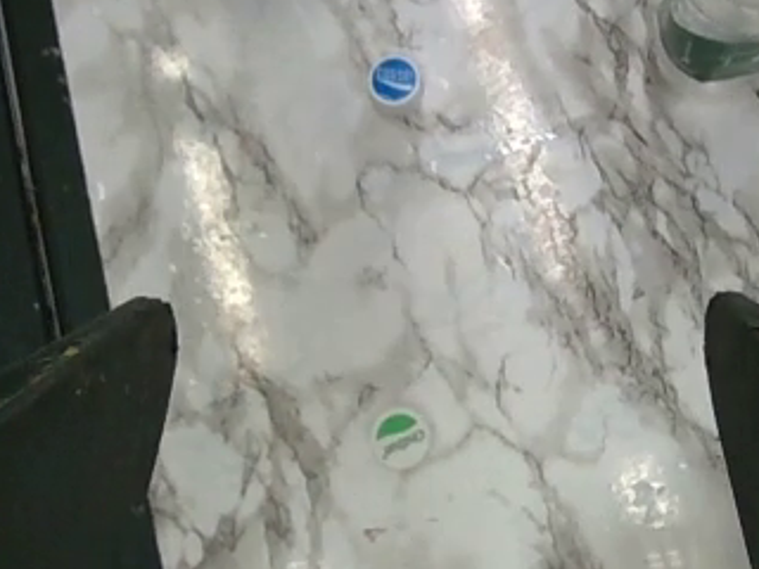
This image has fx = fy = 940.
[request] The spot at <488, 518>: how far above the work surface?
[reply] 0.0in.
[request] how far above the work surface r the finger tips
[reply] 13.6in.
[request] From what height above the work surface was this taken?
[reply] 19.5in.
